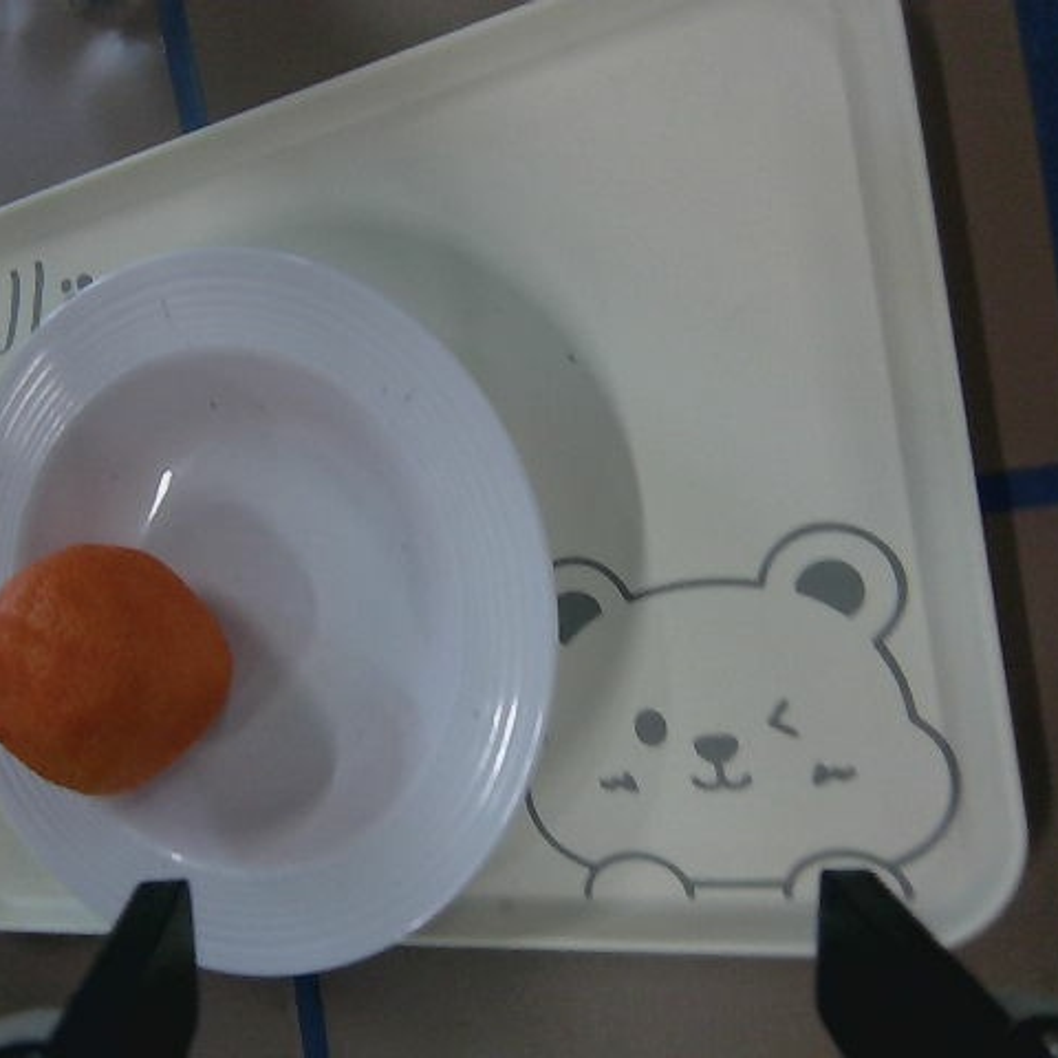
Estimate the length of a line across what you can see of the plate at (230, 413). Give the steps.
Actual size ~ 22.2 cm
Edge pixels: (250, 250), (250, 973)
Size in pixels = 973 - 250 = 723 px
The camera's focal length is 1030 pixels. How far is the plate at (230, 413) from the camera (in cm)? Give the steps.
Distance from the camera = focal length * actual size / size in pixels = 1030 * 22.2 / 723 = 31.6 cm
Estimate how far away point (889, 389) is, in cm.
25.6
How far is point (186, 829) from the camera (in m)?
0.351
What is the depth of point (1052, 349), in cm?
24.3
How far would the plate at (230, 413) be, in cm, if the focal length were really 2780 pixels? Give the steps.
Distance from the camera = focal length * actual size / size in pixels = 2780 * 22.2 / 723 = 85.4 cm
